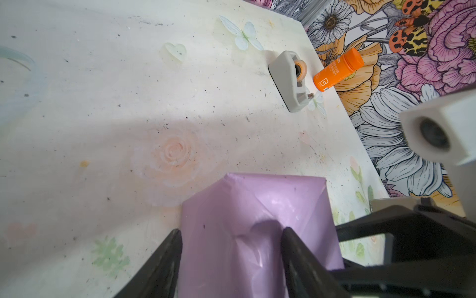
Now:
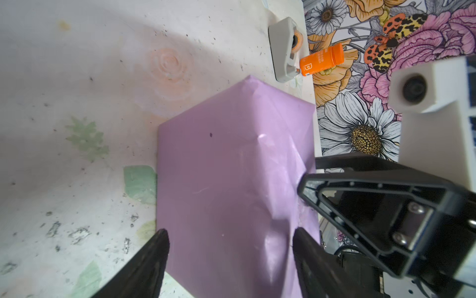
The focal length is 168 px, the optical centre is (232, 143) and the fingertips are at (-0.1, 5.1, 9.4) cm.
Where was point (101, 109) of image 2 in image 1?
[119, 223]
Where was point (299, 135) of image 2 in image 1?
[298, 223]
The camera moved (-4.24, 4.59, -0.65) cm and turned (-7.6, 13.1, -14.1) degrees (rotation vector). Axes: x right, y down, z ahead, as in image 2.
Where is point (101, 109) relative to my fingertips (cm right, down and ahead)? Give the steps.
Same point in image 1: (119, 223)
Lens distortion: small, but non-square pixels can throw off triangulation
Estimated depth: about 14.3 cm
Right of the camera: about -11.2 cm
Down from the camera: about -2.7 cm
From the fingertips = (right, down, depth) - fingertips = (-11.2, -2.7, 14.3) - (-0.1, 5.1, 9.4) = (-11.1, -7.8, 4.9) cm
Between the fingers? no
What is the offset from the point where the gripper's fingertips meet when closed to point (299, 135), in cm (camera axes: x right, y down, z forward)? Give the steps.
Same point in image 1: (298, 223)
Lens distortion: small
Without the rotation = (298, 223) rotated by (7.6, -13.1, 14.1) degrees = (238, 202)
Shift in y = 202 - 135 = 67 px
Pixels from centre = 202 - 143 = 59 px
Depth = (focal length * move down - pixels from centre * move ahead) / shift = (168 * 4.59 - 59 * (-0.65)) / 67 = (771.12 - (-38.35)) / 67 = 809.47 / 67 = 12.1 cm
Right of the camera = (x - centre x) * depth / focal length = (299 - 232) * 12.1 / 168 = 4.8 cm
Down from the camera = (y - centre y) * depth / focal length = (135 - 143) * 12.1 / 168 = -0.6 cm
From the fingertips = (right, down, depth) - fingertips = (4.8, -0.6, 12.1) - (-0.1, 5.1, 9.4) = (4.9, -5.7, 2.7) cm
Between the fingers? no
